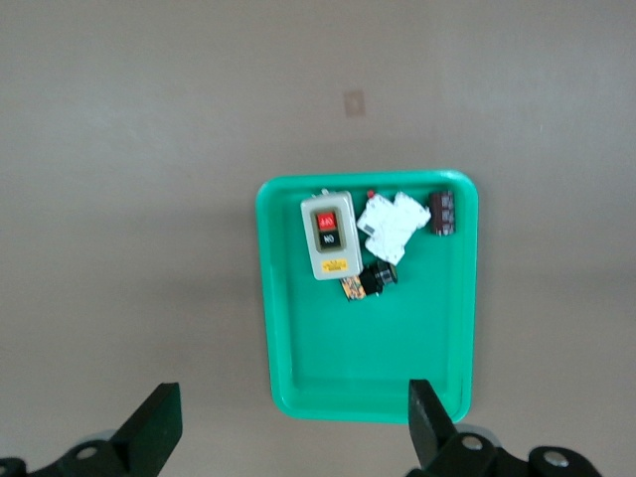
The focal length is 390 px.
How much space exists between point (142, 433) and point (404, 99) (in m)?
0.429

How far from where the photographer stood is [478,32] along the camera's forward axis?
16.64 inches

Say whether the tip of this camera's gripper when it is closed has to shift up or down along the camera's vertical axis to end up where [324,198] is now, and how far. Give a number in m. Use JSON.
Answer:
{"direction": "up", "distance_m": 0.113}

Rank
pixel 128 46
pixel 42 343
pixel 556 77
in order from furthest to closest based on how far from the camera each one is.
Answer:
pixel 42 343, pixel 128 46, pixel 556 77

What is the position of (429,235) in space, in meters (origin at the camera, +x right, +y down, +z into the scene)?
(0.135, -0.010, 0.477)

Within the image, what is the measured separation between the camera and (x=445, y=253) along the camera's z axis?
480mm

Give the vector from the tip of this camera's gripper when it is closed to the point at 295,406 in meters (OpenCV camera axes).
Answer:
(-0.025, 0.166, 0.370)

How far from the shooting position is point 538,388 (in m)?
0.501

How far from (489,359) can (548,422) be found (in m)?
0.120

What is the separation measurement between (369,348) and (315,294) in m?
0.104

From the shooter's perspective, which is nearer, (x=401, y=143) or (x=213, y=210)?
(x=401, y=143)

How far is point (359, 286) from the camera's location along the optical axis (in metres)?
0.477

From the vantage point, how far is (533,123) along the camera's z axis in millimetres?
434

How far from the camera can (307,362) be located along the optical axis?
1.782ft

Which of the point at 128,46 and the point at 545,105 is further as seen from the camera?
the point at 128,46

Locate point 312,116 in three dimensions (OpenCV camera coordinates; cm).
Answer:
(-1.1, -15.4, 46.9)

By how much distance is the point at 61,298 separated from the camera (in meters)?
0.584

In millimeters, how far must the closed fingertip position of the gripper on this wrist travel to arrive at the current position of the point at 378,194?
334

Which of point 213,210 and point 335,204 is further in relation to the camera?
point 213,210

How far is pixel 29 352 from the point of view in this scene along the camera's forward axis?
2.021 feet

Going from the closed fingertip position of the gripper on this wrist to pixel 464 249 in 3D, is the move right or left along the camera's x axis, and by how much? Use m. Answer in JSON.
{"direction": "right", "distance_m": 0.180}

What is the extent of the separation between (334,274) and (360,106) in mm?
202

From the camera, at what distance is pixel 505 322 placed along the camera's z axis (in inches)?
19.25

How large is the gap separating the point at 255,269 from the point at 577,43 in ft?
1.501

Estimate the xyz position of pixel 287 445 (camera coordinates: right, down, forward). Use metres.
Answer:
(-0.051, 0.307, 0.580)

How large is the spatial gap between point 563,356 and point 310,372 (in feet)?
1.091

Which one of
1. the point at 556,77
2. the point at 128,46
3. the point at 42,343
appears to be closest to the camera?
the point at 556,77
